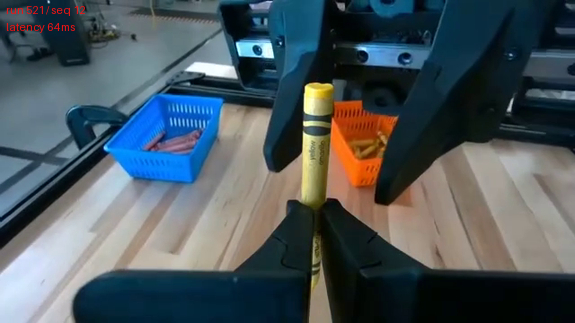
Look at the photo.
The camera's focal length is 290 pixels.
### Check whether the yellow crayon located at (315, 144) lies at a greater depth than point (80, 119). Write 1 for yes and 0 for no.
0

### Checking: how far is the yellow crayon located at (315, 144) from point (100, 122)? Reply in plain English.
The actual distance between the yellow crayon located at (315, 144) and point (100, 122) is close to 48.4 centimetres.

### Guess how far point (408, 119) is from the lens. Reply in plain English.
The estimated depth of point (408, 119) from the camera is 9.0 centimetres.

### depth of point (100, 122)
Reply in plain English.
The distance from the camera to point (100, 122) is 45.7 centimetres.

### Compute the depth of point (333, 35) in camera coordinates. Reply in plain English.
Point (333, 35) appears at a camera distance of 14.1 centimetres.

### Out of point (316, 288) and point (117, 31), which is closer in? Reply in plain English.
Between point (117, 31) and point (316, 288), the nearer to the camera turns out to be point (316, 288).

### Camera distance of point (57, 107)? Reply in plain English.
Point (57, 107) has a depth from the camera of 220.9 centimetres.

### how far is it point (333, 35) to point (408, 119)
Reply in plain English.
In the real scene, point (333, 35) and point (408, 119) are separated by 7.2 centimetres, point to point.

